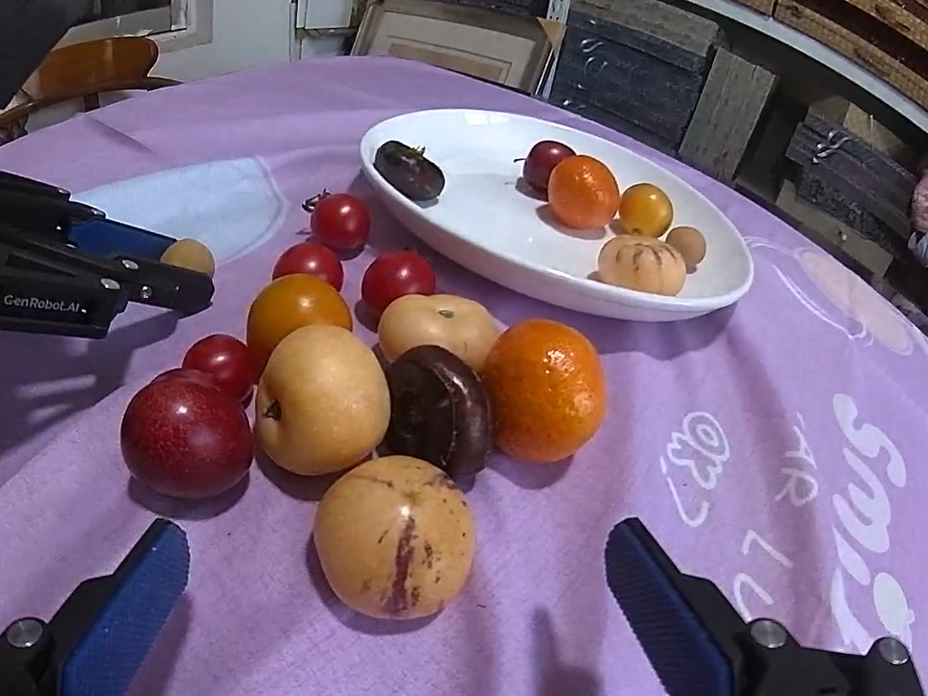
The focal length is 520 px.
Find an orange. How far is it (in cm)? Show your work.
Location: (545, 376)
Edges: (532, 320), (559, 460)
Apparent size = sqrt((559 - 532)^2 + (460 - 320)^2) = 143 px
Actual size: about 4.7 cm
Depth = focal length * actual size / apparent size = 520 * 4.7 / 143 = 17.1 cm
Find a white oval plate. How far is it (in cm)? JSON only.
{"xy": [485, 220], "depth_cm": 29.2}
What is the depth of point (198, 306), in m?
0.22
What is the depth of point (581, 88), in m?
1.18
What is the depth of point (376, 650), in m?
0.13
